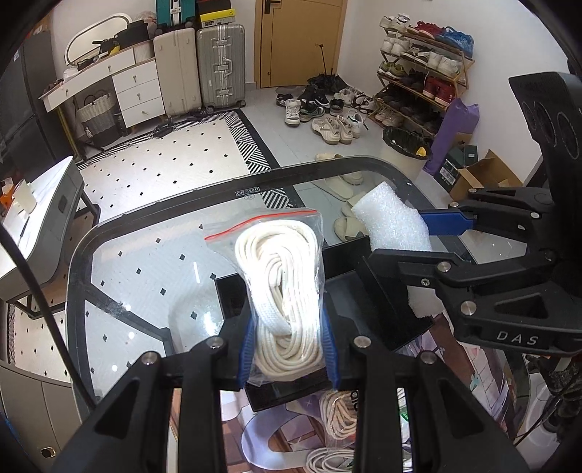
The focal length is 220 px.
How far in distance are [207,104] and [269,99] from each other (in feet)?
1.870

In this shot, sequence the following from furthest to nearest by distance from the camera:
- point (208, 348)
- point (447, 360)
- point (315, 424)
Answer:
point (447, 360), point (315, 424), point (208, 348)

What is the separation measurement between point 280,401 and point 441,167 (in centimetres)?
149.6

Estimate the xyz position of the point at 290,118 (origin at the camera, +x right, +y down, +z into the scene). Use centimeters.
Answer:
(0.7, -83.6, 135.6)

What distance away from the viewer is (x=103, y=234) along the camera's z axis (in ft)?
0.991

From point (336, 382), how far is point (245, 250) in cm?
8.2

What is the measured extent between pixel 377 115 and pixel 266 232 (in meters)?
1.924

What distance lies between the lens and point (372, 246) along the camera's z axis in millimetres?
133

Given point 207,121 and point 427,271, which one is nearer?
point 427,271

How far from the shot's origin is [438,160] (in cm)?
111.6

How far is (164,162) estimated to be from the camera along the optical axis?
1.090m

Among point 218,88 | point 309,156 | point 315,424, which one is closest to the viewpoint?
point 315,424

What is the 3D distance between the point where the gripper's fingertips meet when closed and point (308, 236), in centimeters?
3.9

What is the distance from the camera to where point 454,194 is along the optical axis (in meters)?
1.077

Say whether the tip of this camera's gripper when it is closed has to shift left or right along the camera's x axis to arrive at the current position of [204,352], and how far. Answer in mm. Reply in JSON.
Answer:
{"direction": "left", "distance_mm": 31}

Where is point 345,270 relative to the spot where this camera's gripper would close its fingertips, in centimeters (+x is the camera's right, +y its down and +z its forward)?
(7.1, 0.3, 14.6)

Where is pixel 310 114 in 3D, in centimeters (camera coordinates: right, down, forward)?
(14.9, -90.2, 139.5)

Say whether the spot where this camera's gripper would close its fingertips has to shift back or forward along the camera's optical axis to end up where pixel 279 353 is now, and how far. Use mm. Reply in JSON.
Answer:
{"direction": "back", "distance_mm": 32}

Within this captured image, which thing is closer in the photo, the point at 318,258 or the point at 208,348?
the point at 208,348

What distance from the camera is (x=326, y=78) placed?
1796 mm

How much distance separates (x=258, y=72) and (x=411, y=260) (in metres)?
2.371

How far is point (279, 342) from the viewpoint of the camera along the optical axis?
102 mm

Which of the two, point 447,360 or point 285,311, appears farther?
point 447,360

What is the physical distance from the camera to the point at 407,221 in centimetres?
12.3

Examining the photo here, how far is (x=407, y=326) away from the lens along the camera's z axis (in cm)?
20.3

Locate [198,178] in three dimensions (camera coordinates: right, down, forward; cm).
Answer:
(-45.1, -31.3, 101.3)

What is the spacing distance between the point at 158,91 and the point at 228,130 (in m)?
0.681
